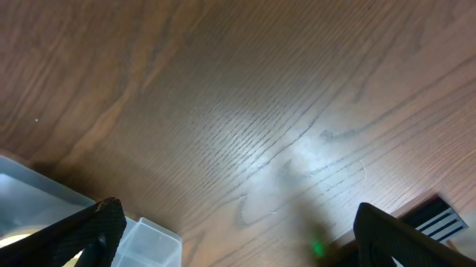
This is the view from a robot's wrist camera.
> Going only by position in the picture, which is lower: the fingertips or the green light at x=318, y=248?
In the picture, the green light at x=318, y=248 appears lower than the fingertips.
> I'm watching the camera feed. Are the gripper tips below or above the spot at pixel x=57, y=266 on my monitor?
The gripper tips appear above the spot at pixel x=57, y=266 in the photo.
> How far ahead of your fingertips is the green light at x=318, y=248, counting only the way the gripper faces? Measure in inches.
7 in along the approach axis.
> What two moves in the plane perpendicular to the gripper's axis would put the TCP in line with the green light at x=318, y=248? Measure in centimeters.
In gripper coordinates, pointing the fingers straight at the green light at x=318, y=248 calls for a shift of 12 cm to the right and 24 cm down.
